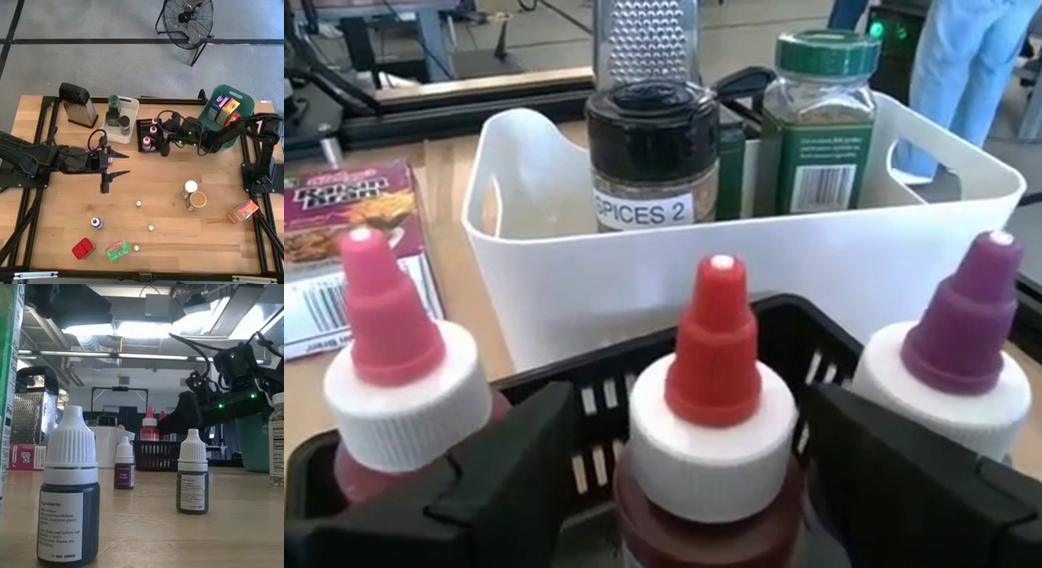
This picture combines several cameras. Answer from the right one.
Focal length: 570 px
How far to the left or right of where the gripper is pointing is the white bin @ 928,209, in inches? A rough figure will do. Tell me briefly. Best guess: 3 inches to the right.
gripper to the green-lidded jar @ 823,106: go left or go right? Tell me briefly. I'm going with right.
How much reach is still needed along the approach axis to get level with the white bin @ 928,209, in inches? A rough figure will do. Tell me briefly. Roughly 3 inches ahead of the tips.
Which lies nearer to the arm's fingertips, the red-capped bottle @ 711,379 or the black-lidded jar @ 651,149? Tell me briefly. The red-capped bottle sits closer.
